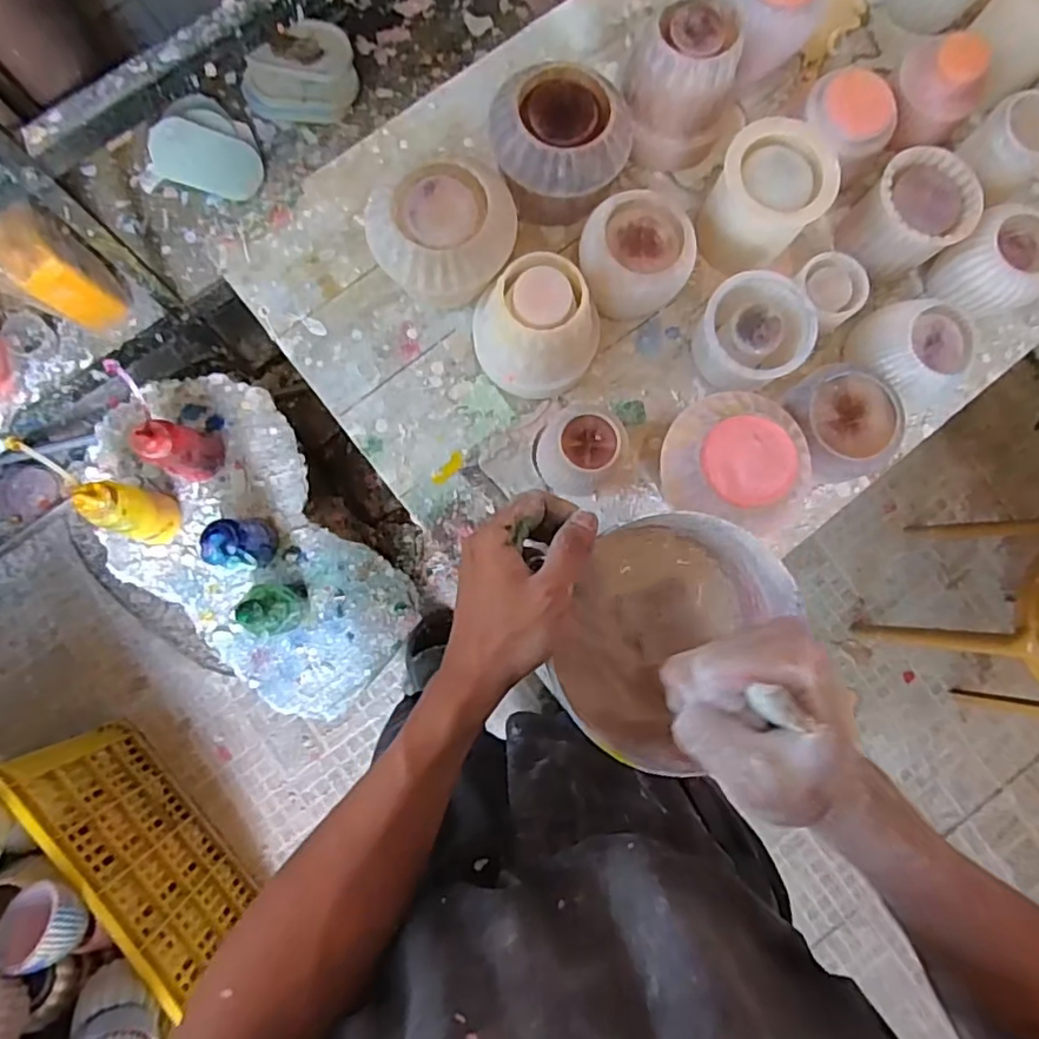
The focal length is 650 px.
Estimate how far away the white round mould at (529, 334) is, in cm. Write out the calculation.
Edge pixels: (536, 251), (536, 400)
Real span ≈ 13.5 cm
Span in the image = 400 − 251 = 149 px
Depth = focal length × real span ÷ span in the image = 650 × 13.5 ÷ 149 = 58.9 cm
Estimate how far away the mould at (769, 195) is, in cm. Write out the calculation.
Edge pixels: (703, 257), (826, 141)
Real span ≈ 16.0 cm
Span in the image = √((826 − 703)² + (257 − 141)²) = 169 px
Depth = focal length × real span ÷ span in the image = 650 × 16.0 ÷ 169 = 61.5 cm
